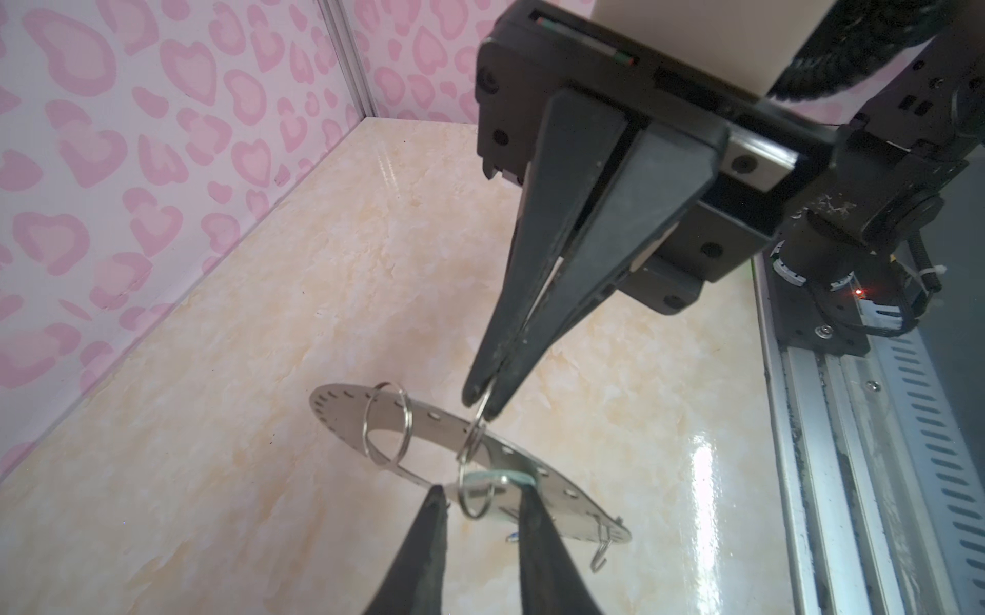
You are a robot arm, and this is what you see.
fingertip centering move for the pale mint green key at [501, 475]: right 5mm and up 4mm
